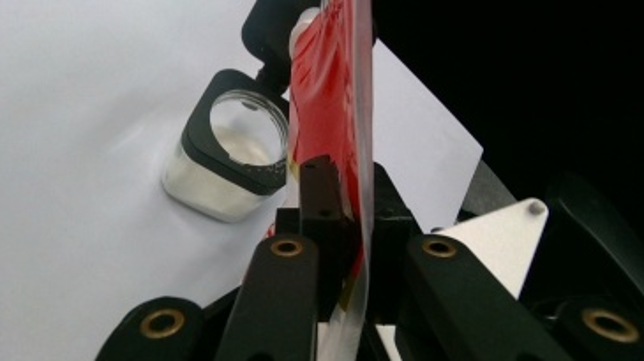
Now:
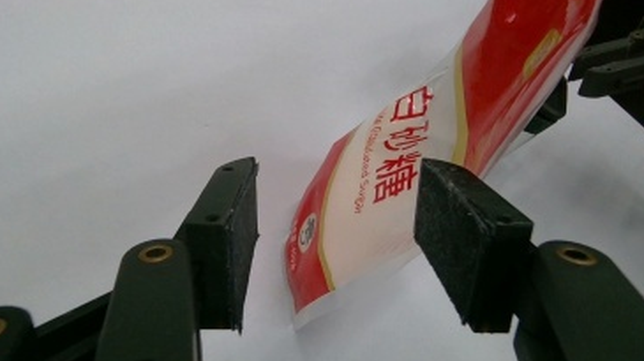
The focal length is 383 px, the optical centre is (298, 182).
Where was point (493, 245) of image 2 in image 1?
on the gripper
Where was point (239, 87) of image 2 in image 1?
out of view
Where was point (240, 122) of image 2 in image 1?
out of view
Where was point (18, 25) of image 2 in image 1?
out of view
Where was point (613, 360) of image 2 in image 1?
on the gripper
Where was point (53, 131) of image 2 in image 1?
out of view
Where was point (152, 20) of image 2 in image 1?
out of view
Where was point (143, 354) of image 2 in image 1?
on the gripper
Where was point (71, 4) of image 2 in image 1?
out of view
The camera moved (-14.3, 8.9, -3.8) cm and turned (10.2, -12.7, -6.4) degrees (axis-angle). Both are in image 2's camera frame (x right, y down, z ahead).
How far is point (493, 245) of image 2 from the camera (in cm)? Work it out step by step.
Same point in image 1: it moves with the camera, so can't triangulate
Depth by eye ≈ 7.2 cm
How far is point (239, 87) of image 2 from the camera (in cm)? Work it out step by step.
Same point in image 1: out of view, so can't triangulate
Depth by eye ≈ 29.3 cm
